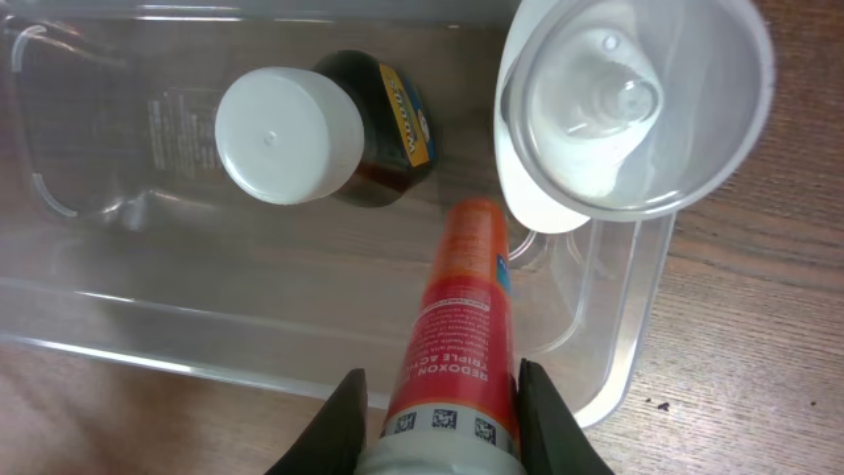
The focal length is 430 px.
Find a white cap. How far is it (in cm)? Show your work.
Location: (288, 127)
Edges: (215, 135), (363, 135)
Apparent size = 363 - 215 = 148 px
Actual size ~ 3.3 cm
Distance = focal length * actual size / apparent size = 430 * 3.3 / 148 = 9.6 cm
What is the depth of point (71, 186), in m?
0.25
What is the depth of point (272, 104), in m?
0.09
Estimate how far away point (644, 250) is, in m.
0.20
